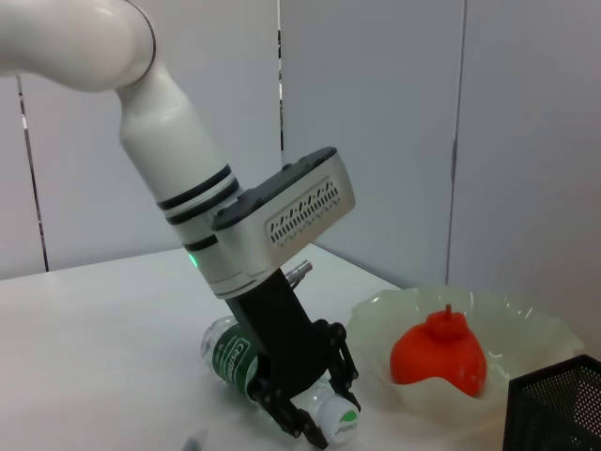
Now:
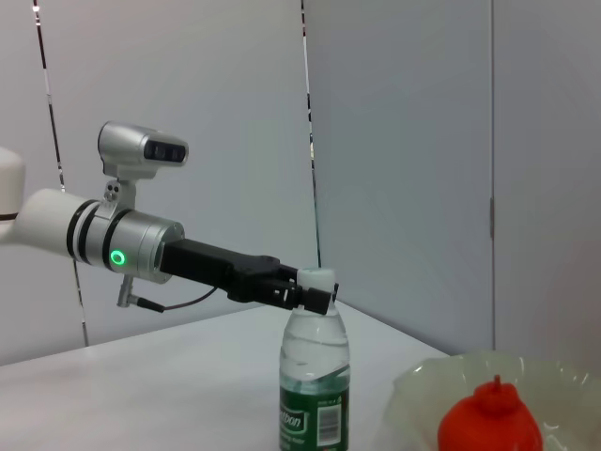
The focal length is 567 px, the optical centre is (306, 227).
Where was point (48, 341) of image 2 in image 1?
[7, 264]
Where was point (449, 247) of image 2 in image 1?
[411, 187]
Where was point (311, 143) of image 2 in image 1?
[280, 81]
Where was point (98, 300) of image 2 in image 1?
[58, 225]
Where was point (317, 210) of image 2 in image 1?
[284, 147]
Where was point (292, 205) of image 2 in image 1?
[259, 139]
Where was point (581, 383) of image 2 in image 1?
[525, 316]
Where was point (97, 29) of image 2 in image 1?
out of view
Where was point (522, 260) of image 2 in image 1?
[480, 201]
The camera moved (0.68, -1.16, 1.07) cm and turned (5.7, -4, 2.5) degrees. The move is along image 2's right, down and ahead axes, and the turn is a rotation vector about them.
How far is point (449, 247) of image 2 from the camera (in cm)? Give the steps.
Same point in image 1: (411, 187)
Lens distortion: small
Corrected for the turn = (411, 187) rotated by (-5.7, 4, -2.5) degrees = (452, 238)
Shift in y = 238 - 247 = -9 px, too small to triangulate
Depth: about 73.0 cm
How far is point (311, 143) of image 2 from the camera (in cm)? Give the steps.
Same point in image 1: (280, 81)
Lens distortion: small
Corrected for the turn = (280, 81) rotated by (-5.7, 4, -2.5) degrees = (315, 140)
Shift in x = 315 - 311 = 4 px, too small to triangulate
Depth: about 99.1 cm
